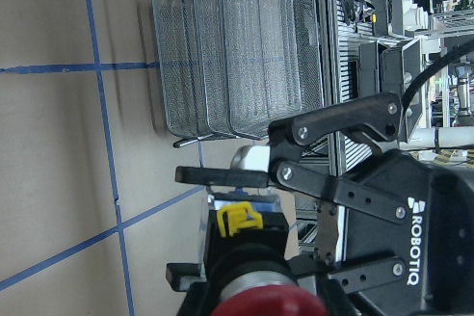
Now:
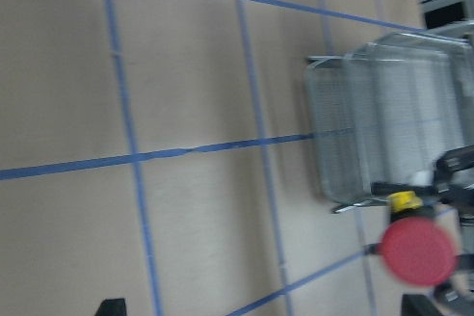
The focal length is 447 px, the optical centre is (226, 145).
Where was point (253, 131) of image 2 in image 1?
[87, 54]
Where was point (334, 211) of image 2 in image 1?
[176, 145]
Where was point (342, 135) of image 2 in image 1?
[187, 67]
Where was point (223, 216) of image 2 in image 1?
[46, 149]
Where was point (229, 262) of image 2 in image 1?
[53, 201]
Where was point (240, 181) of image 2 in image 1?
[68, 111]
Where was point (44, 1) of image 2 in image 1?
out of view
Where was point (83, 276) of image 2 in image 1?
out of view
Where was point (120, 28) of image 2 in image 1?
out of view
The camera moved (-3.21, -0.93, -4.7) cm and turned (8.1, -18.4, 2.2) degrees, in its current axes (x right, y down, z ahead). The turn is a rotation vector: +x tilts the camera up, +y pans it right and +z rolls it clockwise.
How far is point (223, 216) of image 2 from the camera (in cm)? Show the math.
In image 1: (46, 149)
Lens distortion: small
With the camera's turn undone = (46, 149) rotated by (-8.1, 18.4, -2.2) degrees = (199, 215)
Parallax in x = 199 - 223 = -24 px
Pixels from centre = 199 - 226 = -27 px
Depth = (focal length * move right - pixels from centre * move ahead) / parallax = (447 * (-3.21) - (-27) * (-4.7)) / (-24) = (-1434.87 - 126.9) / (-24) = -1561.77 / (-24) = 65.1 cm
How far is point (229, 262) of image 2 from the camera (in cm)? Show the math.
In image 1: (53, 201)
Lens distortion: small
With the camera's turn undone = (53, 201) rotated by (-8.1, 18.4, -2.2) degrees = (205, 265)
Parallax in x = 205 - 229 = -24 px
Pixels from centre = 205 - 226 = -21 px
Depth = (focal length * move right - pixels from centre * move ahead) / parallax = (447 * (-3.21) - (-21) * (-4.7)) / (-24) = (-1434.87 - 98.7) / (-24) = -1533.57 / (-24) = 63.9 cm
